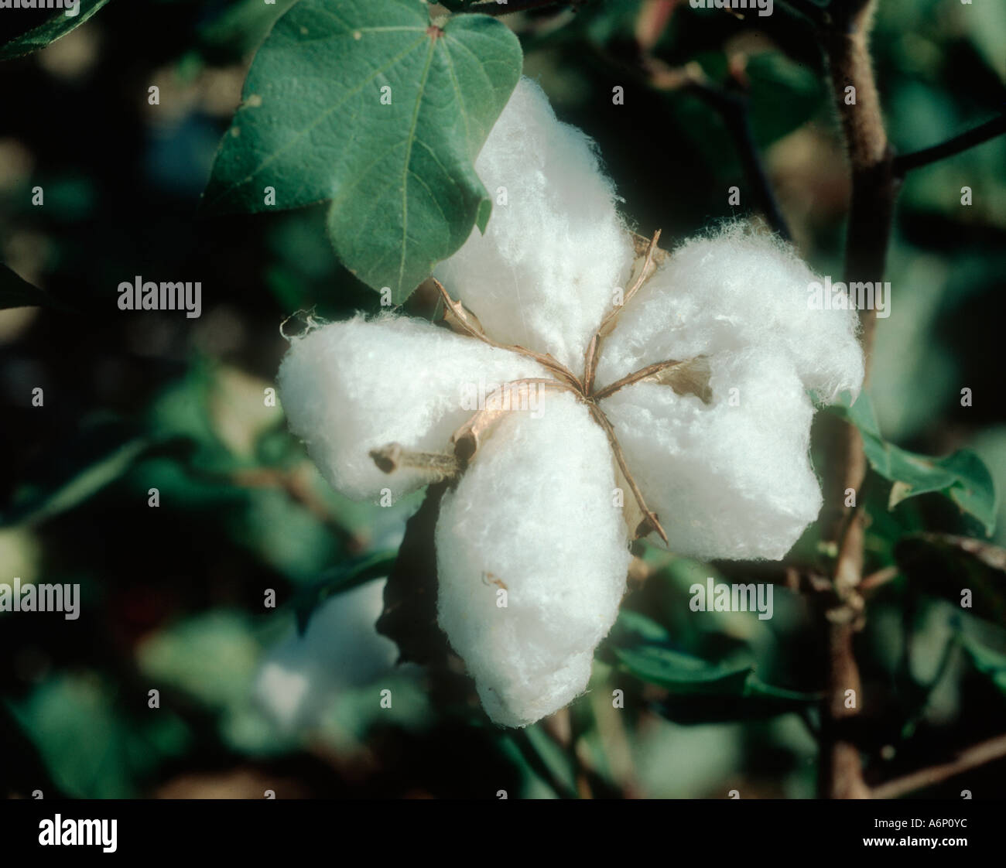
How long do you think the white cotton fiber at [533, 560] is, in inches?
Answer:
~1.5 inches
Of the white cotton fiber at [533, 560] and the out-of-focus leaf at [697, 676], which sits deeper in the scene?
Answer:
the out-of-focus leaf
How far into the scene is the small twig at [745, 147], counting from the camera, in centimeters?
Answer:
~19.8 centimeters
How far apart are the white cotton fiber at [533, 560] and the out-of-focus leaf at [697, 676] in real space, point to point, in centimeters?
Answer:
~6.7 centimeters
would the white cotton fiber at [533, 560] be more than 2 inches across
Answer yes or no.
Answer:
no
